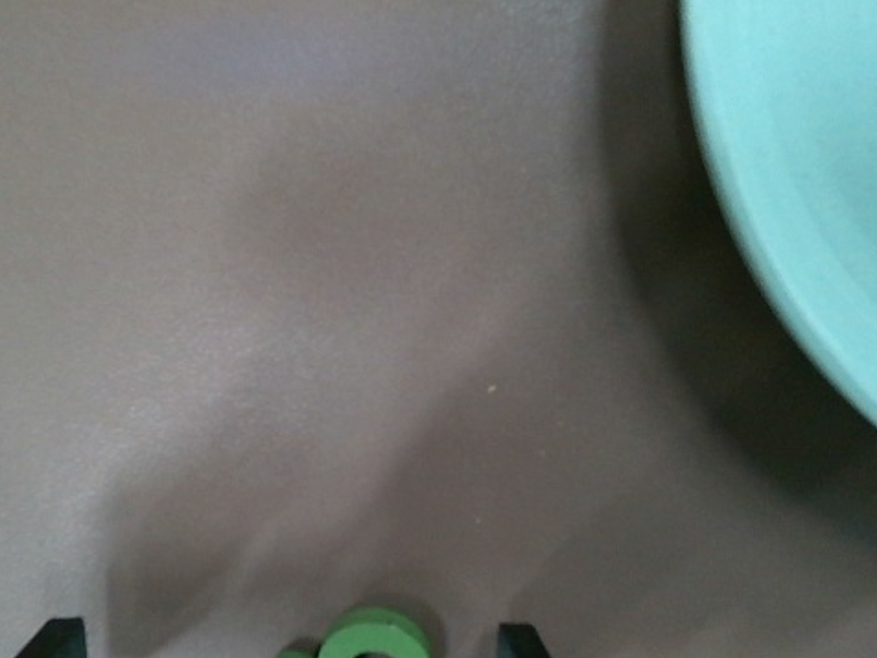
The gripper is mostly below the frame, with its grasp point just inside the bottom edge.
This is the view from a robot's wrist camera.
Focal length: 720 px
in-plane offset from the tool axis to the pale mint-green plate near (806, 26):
9.0 centimeters to the right, 12.5 centimeters up.
